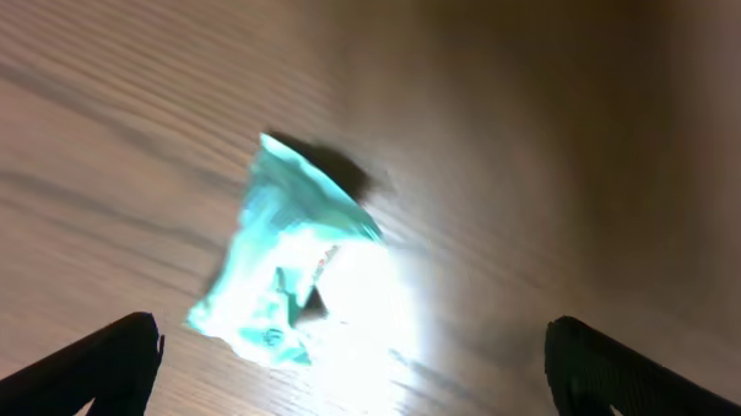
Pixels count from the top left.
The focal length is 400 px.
[request] Still short of the teal plastic packet at (303, 219) after the jaws advance 2 in straight ahead? Write 1 for yes and 0 for no.
[reply] 1
[request] Is the gripper pointing at the teal plastic packet at (303, 219) tightly enough, meaning within 0.7 in? Write 1 for yes and 0 for no.
[reply] 0
